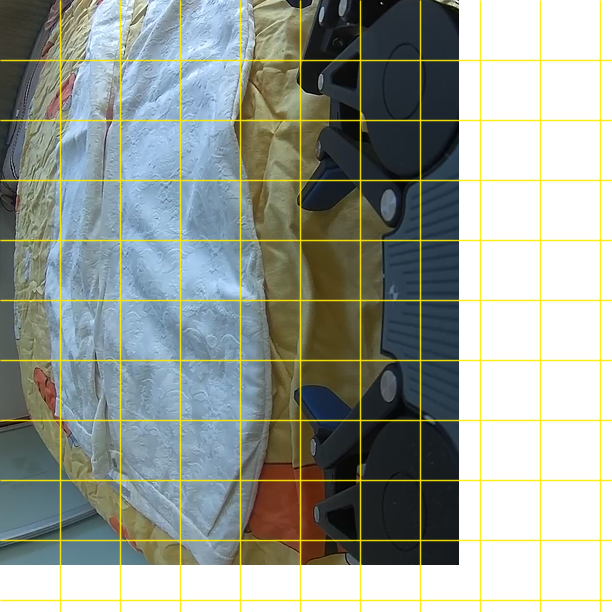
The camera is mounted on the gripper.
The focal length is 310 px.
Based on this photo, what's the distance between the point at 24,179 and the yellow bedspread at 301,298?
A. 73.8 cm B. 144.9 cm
A.
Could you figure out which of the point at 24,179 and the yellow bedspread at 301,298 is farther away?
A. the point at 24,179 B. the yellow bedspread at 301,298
A.
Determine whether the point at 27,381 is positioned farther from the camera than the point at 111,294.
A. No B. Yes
B.
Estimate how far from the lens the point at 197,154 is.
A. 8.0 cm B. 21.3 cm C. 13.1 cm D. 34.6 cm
B.
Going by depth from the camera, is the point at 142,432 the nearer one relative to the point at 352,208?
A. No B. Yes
A.
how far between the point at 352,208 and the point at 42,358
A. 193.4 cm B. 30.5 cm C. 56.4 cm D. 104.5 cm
C.
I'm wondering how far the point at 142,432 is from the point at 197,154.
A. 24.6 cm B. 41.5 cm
A.
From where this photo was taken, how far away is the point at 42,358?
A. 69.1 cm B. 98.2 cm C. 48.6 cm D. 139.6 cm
C.
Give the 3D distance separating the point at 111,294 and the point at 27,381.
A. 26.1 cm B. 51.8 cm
B.
